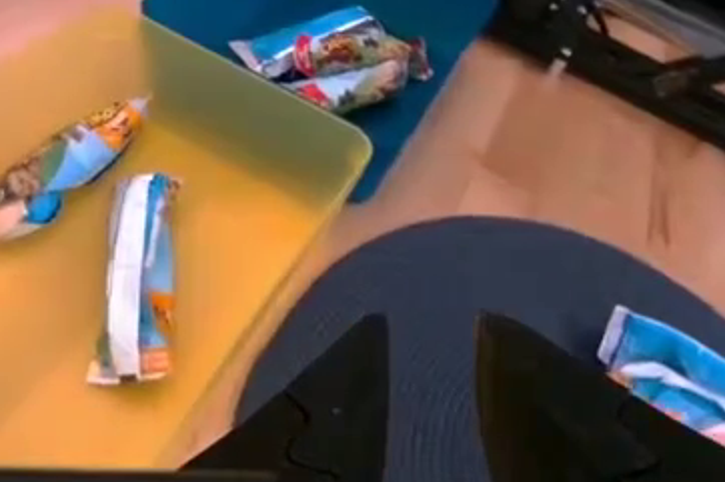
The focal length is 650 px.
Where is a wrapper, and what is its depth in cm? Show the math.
Location: (67, 163)
Edges: (41, 146), (80, 186)
Size in pixels = √((80 - 41)² + (186 - 146)²) = 56 px
Real size ≈ 2.9 cm
Distance = focal length × real size / size in pixels = 650 × 2.9 / 56 = 33.7 cm
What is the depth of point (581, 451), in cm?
6.2
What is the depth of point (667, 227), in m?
0.517
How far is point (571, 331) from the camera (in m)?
0.411
